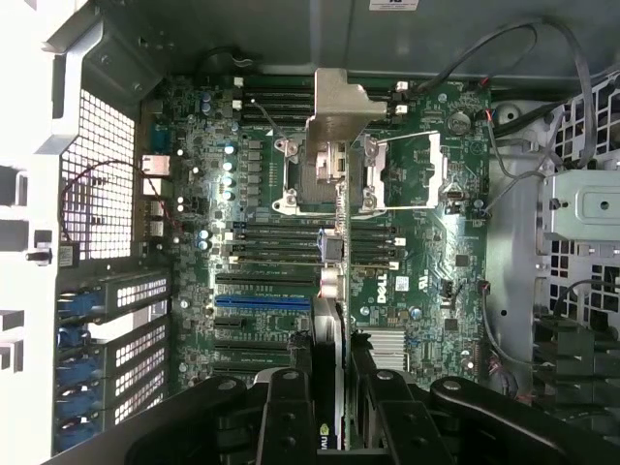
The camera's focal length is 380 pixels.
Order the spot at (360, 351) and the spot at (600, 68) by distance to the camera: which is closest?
spot at (360, 351)

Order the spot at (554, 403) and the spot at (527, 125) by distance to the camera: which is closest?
spot at (554, 403)

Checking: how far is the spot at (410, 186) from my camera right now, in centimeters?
34.8

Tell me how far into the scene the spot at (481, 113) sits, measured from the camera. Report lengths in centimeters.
34.0

